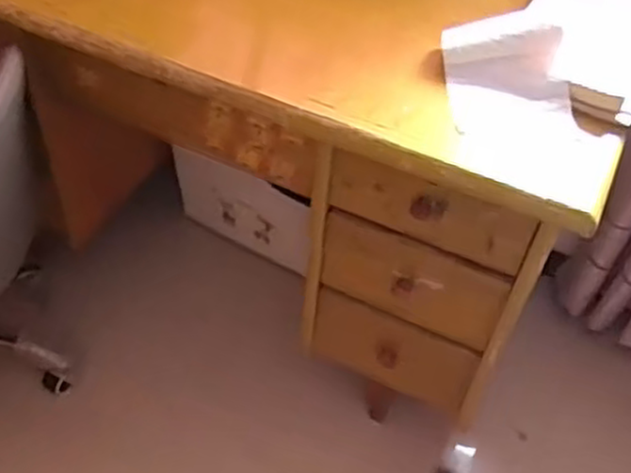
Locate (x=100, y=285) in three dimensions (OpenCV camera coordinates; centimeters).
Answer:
(-48.9, 11.3, 164.0)

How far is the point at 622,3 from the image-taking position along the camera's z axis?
1160 mm

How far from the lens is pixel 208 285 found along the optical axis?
1.759m

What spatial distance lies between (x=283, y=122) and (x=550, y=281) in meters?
1.008

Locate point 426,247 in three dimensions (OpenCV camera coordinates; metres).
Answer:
(0.167, 0.017, 1.122)

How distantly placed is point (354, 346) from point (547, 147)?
560 millimetres

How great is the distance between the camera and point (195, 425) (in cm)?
166.9

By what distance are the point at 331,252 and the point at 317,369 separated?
1.832 feet

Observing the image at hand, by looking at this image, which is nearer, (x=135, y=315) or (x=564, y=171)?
(x=564, y=171)

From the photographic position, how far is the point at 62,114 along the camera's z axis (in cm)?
144.5

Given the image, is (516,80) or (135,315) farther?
(135,315)

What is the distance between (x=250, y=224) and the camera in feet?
5.846

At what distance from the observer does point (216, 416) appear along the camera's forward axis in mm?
1683

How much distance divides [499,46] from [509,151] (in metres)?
0.159

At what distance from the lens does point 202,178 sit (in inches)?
70.99

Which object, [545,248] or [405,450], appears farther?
[405,450]

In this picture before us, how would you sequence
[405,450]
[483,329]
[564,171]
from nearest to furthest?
1. [564,171]
2. [483,329]
3. [405,450]

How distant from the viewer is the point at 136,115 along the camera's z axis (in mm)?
1560

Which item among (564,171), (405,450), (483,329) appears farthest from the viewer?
(405,450)

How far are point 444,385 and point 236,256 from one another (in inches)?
26.88

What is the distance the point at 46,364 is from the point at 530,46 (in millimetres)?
1125

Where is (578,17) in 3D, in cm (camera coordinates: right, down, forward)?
(38.8, -32.3, 110.2)

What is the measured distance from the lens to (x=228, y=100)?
1.044 m
